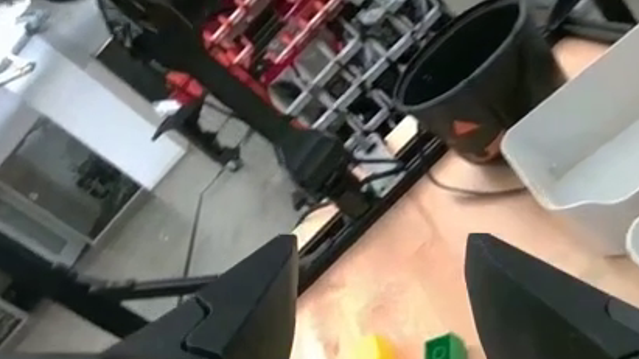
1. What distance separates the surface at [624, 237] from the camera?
Approx. 38 cm
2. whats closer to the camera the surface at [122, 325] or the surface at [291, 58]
The surface at [122, 325]
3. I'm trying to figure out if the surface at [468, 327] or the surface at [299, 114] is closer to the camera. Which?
The surface at [468, 327]
